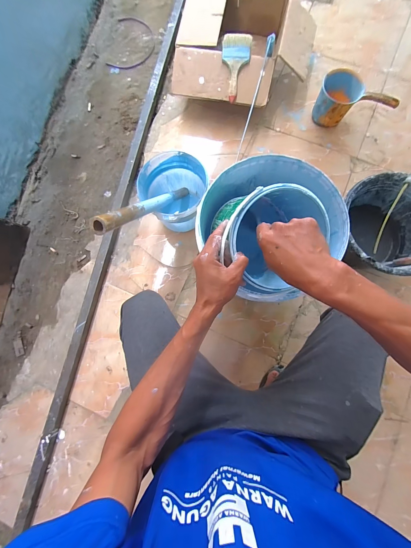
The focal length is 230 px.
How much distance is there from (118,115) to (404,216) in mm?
1119

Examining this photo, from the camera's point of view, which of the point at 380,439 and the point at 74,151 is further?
the point at 74,151

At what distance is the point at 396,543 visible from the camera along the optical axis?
0.22 meters

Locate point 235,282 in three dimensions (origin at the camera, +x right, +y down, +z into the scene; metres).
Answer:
(0.047, 0.014, 0.359)

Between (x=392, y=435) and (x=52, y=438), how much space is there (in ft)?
3.54

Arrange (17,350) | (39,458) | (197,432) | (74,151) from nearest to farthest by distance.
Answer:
1. (197,432)
2. (39,458)
3. (17,350)
4. (74,151)

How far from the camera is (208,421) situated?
0.47 meters

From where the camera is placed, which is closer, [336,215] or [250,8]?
[336,215]

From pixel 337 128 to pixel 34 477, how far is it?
1601 millimetres

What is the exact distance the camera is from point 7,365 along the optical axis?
0.82 m

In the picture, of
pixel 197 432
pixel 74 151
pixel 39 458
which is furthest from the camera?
pixel 74 151

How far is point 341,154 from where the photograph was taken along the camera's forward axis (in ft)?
2.88

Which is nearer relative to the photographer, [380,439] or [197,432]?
[197,432]

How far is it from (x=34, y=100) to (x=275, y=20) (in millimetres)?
961

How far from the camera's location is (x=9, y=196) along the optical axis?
33.19 inches

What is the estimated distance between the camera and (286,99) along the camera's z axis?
90.0 centimetres

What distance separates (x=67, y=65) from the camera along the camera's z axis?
0.95m

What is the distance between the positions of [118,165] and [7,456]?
1.08 meters

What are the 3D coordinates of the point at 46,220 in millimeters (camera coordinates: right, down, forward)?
(-614, -207, 889)

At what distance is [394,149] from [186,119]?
31.66 inches

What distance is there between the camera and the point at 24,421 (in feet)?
2.54

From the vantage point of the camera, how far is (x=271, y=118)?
90.1cm

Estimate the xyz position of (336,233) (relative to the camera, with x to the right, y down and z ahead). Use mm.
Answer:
(286, -89, 504)
